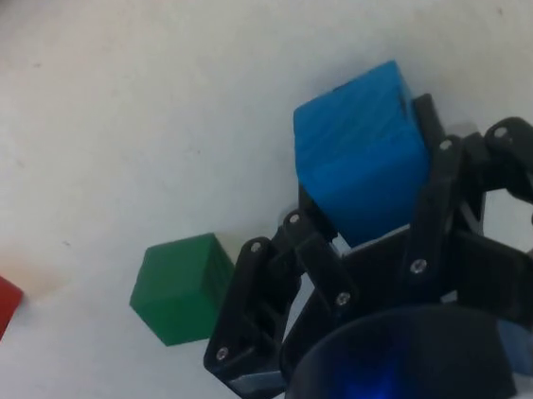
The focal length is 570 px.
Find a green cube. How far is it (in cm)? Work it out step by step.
Pixel: (184, 278)
Opposite edges: (163, 340), (197, 236)
Size in the image = √((197 - 163)² + (340 - 236)²) = 109 px
Actual size ≈ 7.2 cm
Distance from the camera = focal length · actual size / size in the image = 570 · 7.2 / 109 = 37.7 cm
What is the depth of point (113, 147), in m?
0.334
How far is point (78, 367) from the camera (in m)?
0.501
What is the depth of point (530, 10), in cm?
27.2
